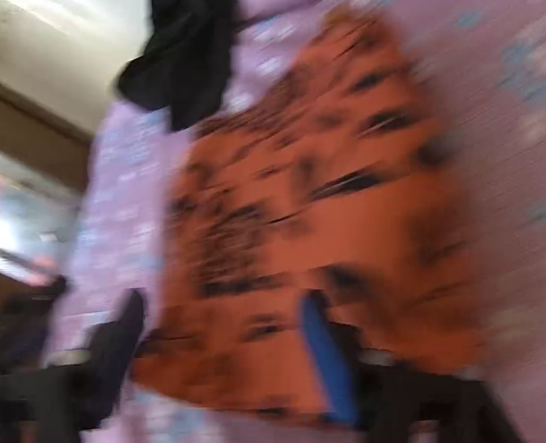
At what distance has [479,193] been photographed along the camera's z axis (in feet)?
0.545

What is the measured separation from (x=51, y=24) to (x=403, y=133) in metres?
1.053

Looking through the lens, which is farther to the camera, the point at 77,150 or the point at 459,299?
the point at 77,150

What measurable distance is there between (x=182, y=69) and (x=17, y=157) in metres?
0.778

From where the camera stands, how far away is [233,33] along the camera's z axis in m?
0.431

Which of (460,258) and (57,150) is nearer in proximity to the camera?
(460,258)

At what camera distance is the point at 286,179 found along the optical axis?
20.6 cm

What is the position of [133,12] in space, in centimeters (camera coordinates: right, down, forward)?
(-65.7, -105.4, 128.1)

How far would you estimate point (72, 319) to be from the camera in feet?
1.444

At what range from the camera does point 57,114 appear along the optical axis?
3.033 ft

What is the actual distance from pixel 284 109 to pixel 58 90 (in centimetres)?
111.2

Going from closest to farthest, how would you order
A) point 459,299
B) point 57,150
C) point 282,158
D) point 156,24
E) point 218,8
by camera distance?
point 459,299 → point 282,158 → point 218,8 → point 156,24 → point 57,150

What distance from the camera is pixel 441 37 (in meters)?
0.221

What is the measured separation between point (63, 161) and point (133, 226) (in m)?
0.761

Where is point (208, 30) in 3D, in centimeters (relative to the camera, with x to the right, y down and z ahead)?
(-9.0, -29.4, 43.5)

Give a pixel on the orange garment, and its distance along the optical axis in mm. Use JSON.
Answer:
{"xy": [321, 178], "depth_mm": 186}

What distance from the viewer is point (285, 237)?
186 mm

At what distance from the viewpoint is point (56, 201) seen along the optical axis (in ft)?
2.956
